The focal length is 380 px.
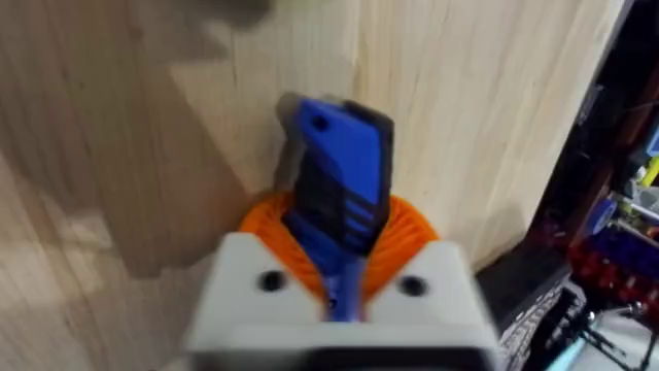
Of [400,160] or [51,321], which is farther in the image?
[400,160]

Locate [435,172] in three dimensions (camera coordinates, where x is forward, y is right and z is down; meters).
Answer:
(0.273, 0.073, -0.005)

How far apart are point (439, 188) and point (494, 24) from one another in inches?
4.65

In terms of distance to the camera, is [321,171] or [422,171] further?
[422,171]

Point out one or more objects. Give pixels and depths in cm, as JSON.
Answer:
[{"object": "screwdriver", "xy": [337, 196], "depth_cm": 17.1}]

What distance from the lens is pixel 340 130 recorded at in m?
0.166

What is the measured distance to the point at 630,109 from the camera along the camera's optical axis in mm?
975

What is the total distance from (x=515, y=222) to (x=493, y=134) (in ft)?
0.594

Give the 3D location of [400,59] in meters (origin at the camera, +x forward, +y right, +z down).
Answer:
(0.197, 0.035, -0.063)

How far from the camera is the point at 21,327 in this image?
139 mm

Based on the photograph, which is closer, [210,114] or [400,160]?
[210,114]

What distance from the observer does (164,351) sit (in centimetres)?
19.0

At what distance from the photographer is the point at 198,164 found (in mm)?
153

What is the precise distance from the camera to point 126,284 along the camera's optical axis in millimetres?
158

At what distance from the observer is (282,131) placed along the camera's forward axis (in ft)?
0.562

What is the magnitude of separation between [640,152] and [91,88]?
1.202 metres

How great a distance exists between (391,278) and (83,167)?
0.111 metres

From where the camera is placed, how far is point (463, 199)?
1.062ft
